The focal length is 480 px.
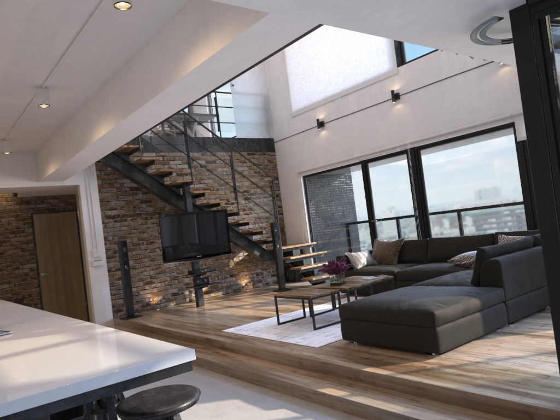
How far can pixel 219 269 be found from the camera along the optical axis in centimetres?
895

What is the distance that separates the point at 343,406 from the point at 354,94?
5998mm

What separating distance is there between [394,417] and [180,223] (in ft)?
17.2

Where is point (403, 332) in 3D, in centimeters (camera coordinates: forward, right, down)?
(372, 95, 88)

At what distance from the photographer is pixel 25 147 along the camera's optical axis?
6.86m

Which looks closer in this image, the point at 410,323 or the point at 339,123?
the point at 410,323

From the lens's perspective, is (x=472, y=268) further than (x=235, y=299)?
No

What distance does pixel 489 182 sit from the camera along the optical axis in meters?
6.52

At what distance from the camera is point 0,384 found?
1.49 meters

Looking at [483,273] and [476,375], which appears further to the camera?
[483,273]

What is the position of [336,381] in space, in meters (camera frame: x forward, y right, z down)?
(3.58, 0.41, 1.21)

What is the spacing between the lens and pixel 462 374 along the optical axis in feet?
10.2

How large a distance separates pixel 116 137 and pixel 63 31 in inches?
64.0

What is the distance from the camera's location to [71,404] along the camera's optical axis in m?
1.39

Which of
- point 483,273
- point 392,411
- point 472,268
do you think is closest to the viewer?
point 392,411

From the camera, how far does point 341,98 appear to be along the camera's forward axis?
331 inches

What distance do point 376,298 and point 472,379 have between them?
1.23 meters

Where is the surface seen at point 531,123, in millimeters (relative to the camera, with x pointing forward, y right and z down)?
(2489, 1293, -483)

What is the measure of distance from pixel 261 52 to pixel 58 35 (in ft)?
5.11

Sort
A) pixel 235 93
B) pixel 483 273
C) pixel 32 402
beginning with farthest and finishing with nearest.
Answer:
pixel 235 93, pixel 483 273, pixel 32 402

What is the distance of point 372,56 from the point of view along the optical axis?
779cm

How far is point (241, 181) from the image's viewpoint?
827cm

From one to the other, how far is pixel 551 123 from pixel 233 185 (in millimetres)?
6137
